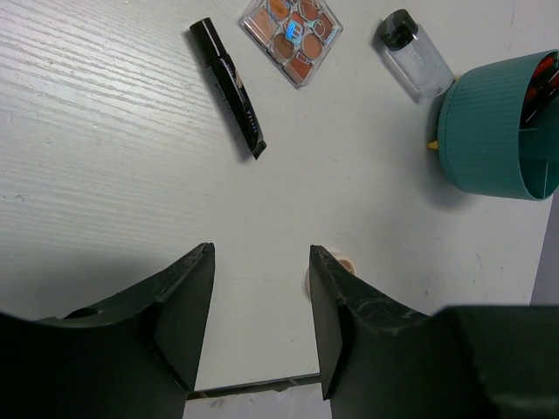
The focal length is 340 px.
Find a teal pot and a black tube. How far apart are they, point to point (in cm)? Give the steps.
Teal pot: pixel (492, 157), depth ~ 33.4 cm
Black tube: pixel (218, 61), depth ~ 22.9 cm
Difference in the image plane ~ 25.6 cm
Depth difference = 33.4 - 22.9 = 10.5 cm
Distance = sqrt(difference in the image plane**2 + depth difference**2) = sqrt(25.6**2 + 10.5**2) = 27.7 cm
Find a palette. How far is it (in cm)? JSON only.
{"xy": [295, 30], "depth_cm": 26.9}
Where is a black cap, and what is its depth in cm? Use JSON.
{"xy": [398, 28], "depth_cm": 30.2}
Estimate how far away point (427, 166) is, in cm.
39.7
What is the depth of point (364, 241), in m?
0.354
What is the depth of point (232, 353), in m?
0.284
